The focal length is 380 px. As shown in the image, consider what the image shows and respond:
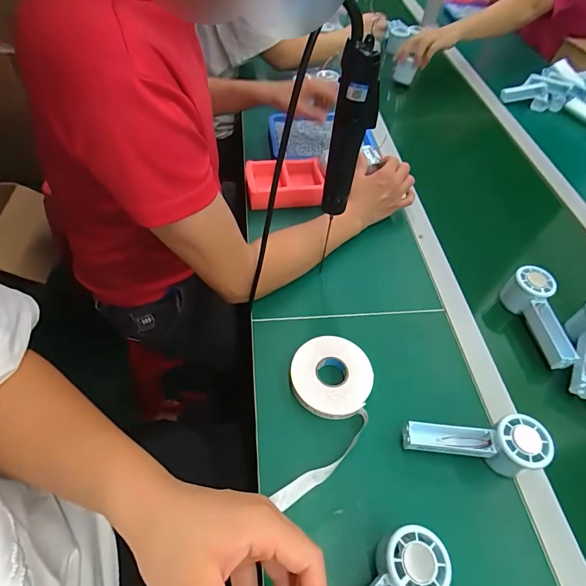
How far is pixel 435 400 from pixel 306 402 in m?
0.177

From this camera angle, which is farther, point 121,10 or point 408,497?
point 408,497

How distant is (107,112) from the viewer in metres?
0.337

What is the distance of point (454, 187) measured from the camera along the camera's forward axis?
5.930 feet

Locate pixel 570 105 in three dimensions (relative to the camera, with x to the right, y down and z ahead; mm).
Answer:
(767, -520, 1047)

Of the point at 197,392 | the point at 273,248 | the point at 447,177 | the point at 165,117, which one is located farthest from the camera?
the point at 447,177

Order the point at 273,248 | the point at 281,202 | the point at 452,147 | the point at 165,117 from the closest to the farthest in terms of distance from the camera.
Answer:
1. the point at 165,117
2. the point at 273,248
3. the point at 281,202
4. the point at 452,147

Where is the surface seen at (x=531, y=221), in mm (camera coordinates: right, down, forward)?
(1131, -340, 1794)

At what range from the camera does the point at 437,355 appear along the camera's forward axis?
544 mm

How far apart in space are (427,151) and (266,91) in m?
0.988

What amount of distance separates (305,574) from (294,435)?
20.8 cm

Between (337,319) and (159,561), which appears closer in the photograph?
(159,561)

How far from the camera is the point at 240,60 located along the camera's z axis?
0.974 m

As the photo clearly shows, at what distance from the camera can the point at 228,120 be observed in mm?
1134

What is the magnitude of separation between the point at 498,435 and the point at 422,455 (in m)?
0.089

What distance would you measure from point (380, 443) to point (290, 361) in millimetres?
150

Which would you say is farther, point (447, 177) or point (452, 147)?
point (447, 177)

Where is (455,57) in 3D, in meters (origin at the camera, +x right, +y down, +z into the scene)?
(0.453, -0.655, 1.051)

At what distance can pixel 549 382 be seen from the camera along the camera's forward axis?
1.856 feet

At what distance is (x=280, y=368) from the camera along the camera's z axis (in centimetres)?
50.5

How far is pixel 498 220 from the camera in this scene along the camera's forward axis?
1.881 meters

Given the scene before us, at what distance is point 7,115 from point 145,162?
1399 mm

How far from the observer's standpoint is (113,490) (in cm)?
28.0
